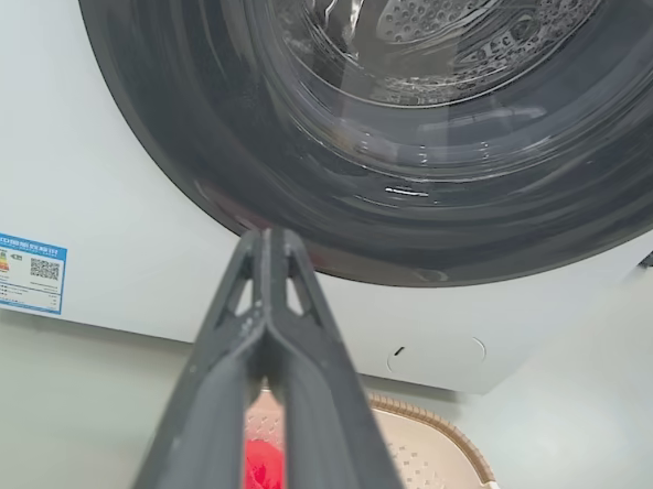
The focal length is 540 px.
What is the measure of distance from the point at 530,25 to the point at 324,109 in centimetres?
15.6

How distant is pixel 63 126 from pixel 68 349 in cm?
28.2

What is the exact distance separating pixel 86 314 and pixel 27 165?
0.191 meters

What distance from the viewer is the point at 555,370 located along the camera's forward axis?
935 millimetres

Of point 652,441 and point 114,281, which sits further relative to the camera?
point 652,441

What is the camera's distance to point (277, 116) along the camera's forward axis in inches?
14.67

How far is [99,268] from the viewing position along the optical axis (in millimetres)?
481

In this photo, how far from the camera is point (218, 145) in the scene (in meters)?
0.364

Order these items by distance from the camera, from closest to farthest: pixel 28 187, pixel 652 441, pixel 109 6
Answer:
pixel 109 6
pixel 28 187
pixel 652 441

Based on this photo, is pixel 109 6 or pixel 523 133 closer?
pixel 109 6

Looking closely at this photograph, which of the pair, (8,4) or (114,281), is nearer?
(8,4)

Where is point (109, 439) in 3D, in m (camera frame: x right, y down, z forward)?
(-0.210, 0.192, 0.506)

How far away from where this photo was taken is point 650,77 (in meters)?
0.399

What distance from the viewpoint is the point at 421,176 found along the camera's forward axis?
17.03 inches

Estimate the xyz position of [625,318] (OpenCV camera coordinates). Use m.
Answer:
(0.597, 0.149, 1.146)

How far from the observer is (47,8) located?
31.4cm

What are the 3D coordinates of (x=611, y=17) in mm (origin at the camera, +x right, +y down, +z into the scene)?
(197, -158, 387)

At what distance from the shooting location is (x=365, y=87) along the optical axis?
408 mm

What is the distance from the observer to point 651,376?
1.050 metres

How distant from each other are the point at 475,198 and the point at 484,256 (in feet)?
0.157

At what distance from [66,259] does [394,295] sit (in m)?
0.310

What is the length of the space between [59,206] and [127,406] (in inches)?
9.10

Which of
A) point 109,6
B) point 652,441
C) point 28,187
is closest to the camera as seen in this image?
point 109,6
